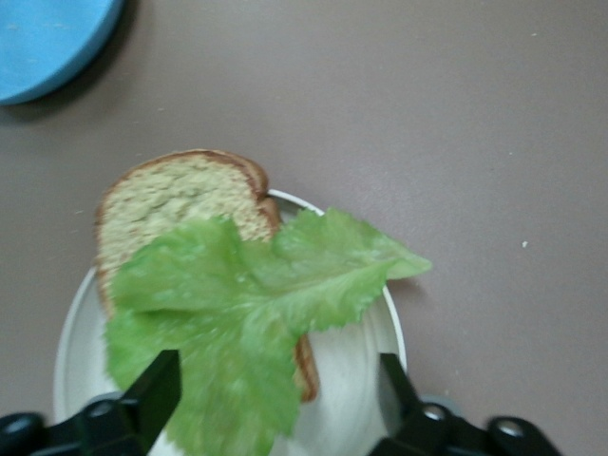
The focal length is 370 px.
Question: I'm teleoperating. How do I nudge the gripper in its own frame to get to the lettuce seen at (237,305), in cm? A rough figure will do. Digits only. Count left and up and forward as positive.
Answer: (2, 2, 1)

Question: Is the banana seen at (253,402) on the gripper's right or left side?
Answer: Banana not found.

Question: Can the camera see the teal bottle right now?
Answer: No.

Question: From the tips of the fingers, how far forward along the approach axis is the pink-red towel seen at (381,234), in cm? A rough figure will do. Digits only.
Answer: No pink-red towel visible.

Question: Where in the image do you see a plate, and how far from the camera (in cm)?
Answer: (357,366), 19 centimetres

